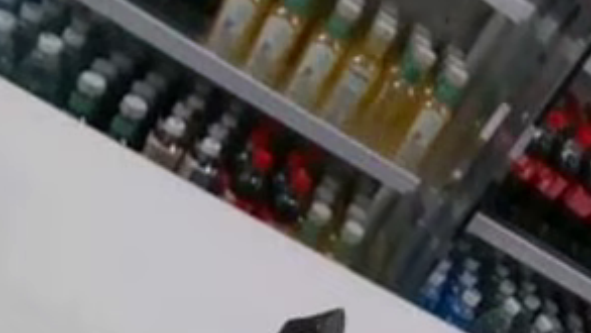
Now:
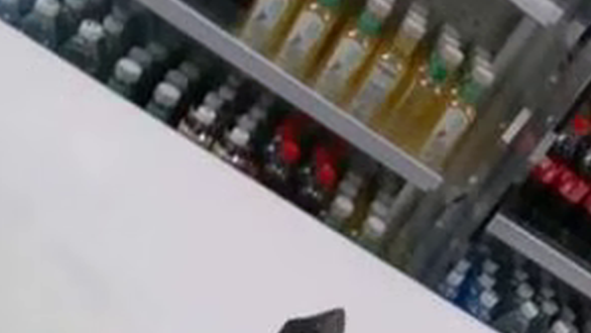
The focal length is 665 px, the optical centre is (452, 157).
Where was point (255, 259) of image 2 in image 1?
[232, 288]
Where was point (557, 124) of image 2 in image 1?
[534, 119]
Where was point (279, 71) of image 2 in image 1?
[248, 79]
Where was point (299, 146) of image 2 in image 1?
[272, 153]
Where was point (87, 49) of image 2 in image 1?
[47, 63]
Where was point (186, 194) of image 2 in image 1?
[157, 224]
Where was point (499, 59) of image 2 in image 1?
[471, 57]
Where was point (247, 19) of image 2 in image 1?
[213, 26]
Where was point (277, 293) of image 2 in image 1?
[256, 323]
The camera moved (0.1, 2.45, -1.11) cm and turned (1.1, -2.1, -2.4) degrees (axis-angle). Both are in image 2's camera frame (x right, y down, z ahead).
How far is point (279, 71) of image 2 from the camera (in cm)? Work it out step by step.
In image 1: (248, 79)
Lens distortion: small
Without the rotation = (248, 79) rotated by (-1.1, 2.1, 2.4) degrees = (278, 85)
Shift in y = 85 - 71 = 14 px
Pixels from centre = 85 - 157 = -72 px
Depth = (focal length * move down - pixels from centre * move ahead) / shift = (665 * 2.45 - (-72) * (-1.11)) / 14 = (1629.25 - 79.92) / 14 = 1549.33 / 14 = 110.7 cm
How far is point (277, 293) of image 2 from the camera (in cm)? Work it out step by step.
In image 1: (256, 323)
Lens distortion: small
Without the rotation = (256, 323) rotated by (-1.1, 2.1, 2.4) degrees = (274, 327)
Shift in y = 327 - 293 = 34 px
Pixels from centre = 327 - 157 = 170 px
Depth = (focal length * move down - pixels from centre * move ahead) / shift = (665 * 2.45 - 170 * (-1.11)) / 34 = (1629.25 - (-188.7)) / 34 = 1817.95 / 34 = 53.5 cm
